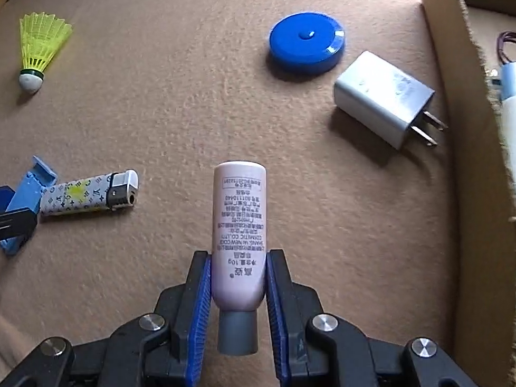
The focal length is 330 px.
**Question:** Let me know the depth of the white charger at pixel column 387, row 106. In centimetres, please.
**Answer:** Approximately 14.8 cm.

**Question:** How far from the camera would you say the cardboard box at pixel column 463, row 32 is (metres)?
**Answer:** About 0.114 m.

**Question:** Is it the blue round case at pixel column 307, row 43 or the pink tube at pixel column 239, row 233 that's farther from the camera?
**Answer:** That would be the blue round case.

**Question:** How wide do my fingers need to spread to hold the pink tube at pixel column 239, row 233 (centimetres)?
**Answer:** Around 2.0 cm across.

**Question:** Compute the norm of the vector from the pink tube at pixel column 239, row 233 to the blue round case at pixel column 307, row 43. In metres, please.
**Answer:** Roughly 0.136 m.

